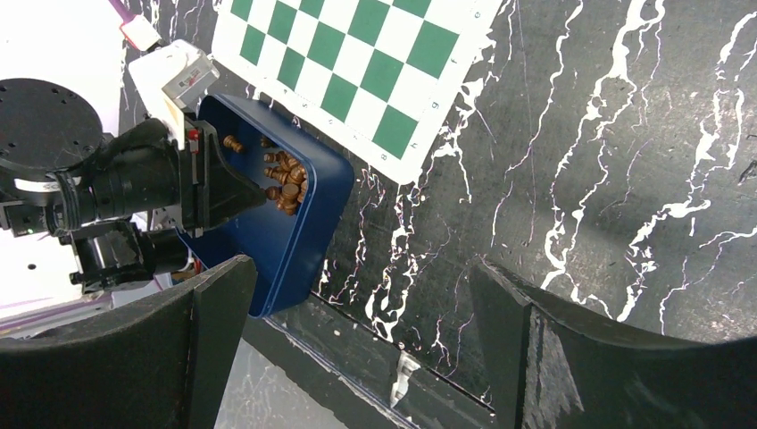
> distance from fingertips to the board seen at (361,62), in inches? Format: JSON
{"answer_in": 10.4}
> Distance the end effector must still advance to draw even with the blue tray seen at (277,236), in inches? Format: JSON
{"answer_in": 7.6}
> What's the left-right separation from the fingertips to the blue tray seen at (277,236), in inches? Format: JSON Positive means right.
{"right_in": -4.3}
